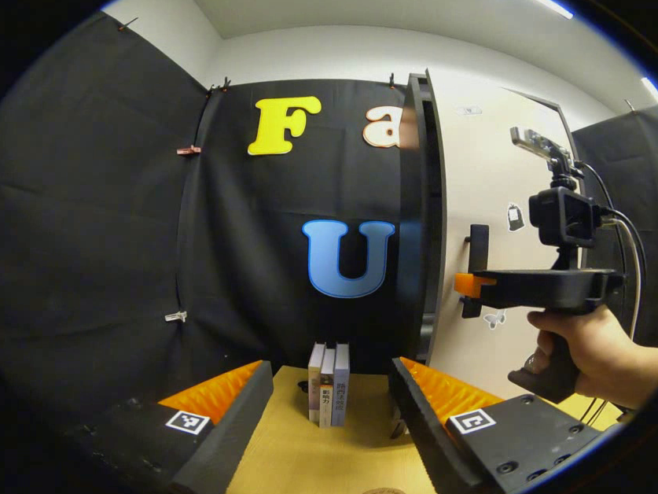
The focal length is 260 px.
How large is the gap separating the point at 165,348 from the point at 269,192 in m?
0.772

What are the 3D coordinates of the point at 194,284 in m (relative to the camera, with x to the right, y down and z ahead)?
(-0.516, 0.163, 0.858)

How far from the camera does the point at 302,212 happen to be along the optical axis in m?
0.861

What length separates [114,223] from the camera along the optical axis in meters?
0.526

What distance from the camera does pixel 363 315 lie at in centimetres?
83.2

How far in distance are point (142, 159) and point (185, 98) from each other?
0.369 meters

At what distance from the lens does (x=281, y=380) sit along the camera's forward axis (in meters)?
0.764

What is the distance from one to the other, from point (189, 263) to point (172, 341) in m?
0.348

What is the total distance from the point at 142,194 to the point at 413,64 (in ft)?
4.234

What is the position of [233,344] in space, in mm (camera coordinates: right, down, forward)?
(-389, 448, 898)

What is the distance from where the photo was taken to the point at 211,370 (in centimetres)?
88.7

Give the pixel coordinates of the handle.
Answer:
(477, 245)

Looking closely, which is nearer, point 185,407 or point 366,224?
point 185,407

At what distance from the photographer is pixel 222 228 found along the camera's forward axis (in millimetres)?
868

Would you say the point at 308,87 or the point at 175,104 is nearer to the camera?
the point at 175,104

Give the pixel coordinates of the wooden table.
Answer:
(299, 462)

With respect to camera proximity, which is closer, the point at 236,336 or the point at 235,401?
the point at 235,401

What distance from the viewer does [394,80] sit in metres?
0.855

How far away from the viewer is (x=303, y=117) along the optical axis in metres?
0.871
